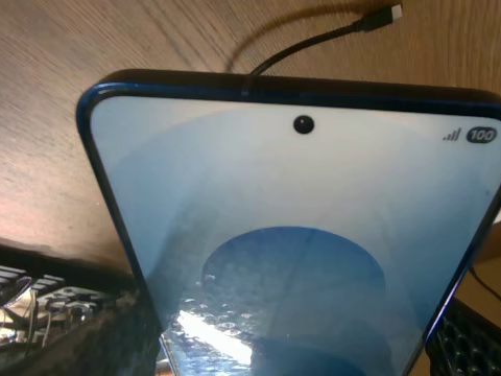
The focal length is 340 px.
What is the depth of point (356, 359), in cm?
9.4
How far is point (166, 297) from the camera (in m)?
0.080
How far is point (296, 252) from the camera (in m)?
0.070
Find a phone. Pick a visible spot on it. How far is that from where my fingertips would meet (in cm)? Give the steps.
Where the fingertips would meet: pixel (296, 308), depth ≈ 9.5 cm
Phone: pixel (305, 192), depth ≈ 6.2 cm
Ahead = object depth − fingertip depth = 6.2 − 9.5 = -3.3 cm
Right of the fingertips ≈ 0.2 cm
Down from the fingertips ≈ -3.3 cm
Total distance = √(ahead² + right² + down²) = √((-3.3)² + 0.2² + (-3.3)²) = 4.7 cm
